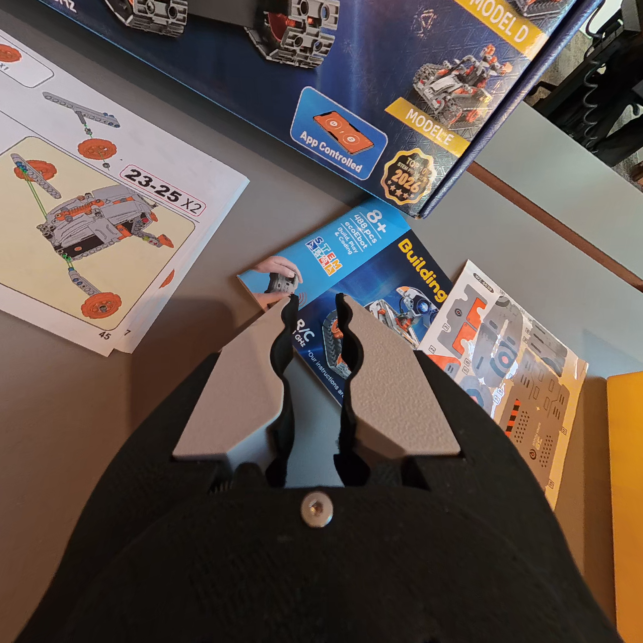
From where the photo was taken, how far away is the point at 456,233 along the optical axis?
0.220 m

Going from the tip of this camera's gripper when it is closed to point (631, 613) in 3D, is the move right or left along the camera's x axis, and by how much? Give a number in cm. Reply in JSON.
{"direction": "right", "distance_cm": 18.2}

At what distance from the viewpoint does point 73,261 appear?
129mm

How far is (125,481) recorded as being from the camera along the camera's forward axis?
5.8 centimetres

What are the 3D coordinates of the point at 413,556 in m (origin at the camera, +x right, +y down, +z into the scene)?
(0.015, 0.039, 0.044)

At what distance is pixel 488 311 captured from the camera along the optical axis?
0.204 metres

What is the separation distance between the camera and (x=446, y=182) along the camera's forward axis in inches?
6.29

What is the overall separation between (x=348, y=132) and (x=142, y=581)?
0.616 feet

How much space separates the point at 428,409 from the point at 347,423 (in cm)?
2.2

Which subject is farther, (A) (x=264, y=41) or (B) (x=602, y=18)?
(B) (x=602, y=18)

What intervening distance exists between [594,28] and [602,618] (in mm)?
1972

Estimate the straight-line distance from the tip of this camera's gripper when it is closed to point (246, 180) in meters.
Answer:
0.092

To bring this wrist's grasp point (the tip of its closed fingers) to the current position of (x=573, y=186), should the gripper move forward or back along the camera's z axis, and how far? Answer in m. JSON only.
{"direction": "forward", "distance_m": 0.150}

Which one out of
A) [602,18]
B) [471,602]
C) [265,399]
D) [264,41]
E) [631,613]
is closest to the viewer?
[471,602]

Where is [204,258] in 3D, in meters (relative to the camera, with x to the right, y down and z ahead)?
(-0.065, -0.035, 0.150)

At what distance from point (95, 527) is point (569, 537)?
25.0cm

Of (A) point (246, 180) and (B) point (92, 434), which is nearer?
(B) point (92, 434)

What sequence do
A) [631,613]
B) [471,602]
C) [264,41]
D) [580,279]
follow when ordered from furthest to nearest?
[580,279] → [631,613] → [264,41] → [471,602]

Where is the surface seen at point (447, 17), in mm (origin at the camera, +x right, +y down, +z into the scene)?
(54, -131, 116)

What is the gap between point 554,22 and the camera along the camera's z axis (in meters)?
0.113

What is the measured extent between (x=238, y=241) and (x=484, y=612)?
0.166 m

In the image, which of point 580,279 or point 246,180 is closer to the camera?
point 246,180

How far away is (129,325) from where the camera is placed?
0.129 meters

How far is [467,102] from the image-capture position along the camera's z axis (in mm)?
134

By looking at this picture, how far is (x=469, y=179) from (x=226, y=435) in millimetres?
287

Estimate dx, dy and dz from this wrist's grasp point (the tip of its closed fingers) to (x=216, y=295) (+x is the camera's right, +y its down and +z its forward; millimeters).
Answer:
(-55, -1, -7)

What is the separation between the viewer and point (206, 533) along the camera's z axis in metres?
0.047
